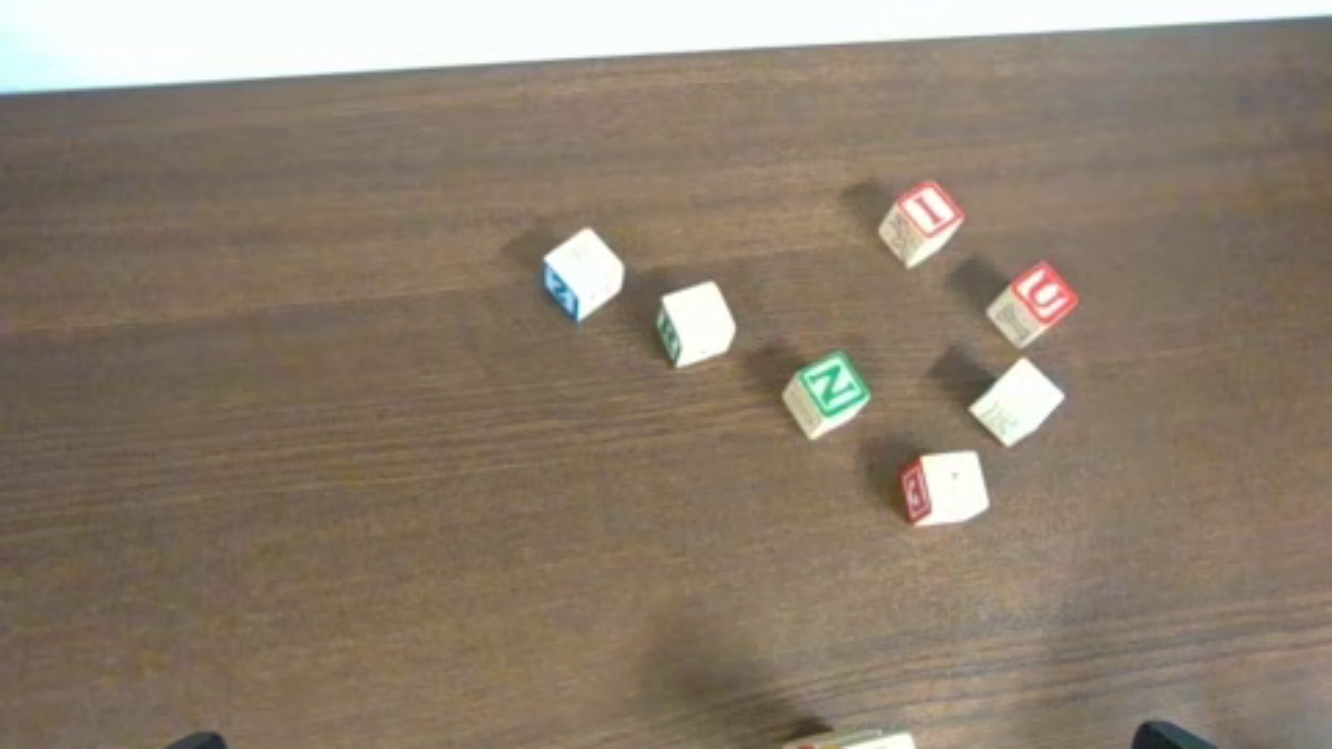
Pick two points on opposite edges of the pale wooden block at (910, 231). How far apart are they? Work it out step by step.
Actual span ≈ 4.2 cm
Endpoints: (891, 250), (946, 196)
Span in pixels = √((946 − 891)² + (250 − 196)²) = 77 px
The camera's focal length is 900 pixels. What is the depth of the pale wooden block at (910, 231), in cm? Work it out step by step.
Depth = focal length × actual span / span in pixels = 900 × 4.2 / 77 = 49.1 cm
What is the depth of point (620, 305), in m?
0.50
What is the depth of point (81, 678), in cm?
39.9
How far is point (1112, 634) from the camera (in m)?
0.48
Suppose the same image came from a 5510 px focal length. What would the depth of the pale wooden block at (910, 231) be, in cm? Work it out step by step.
Depth = focal length × actual span / span in pixels = 5510 × 4.2 / 77 = 300.5 cm
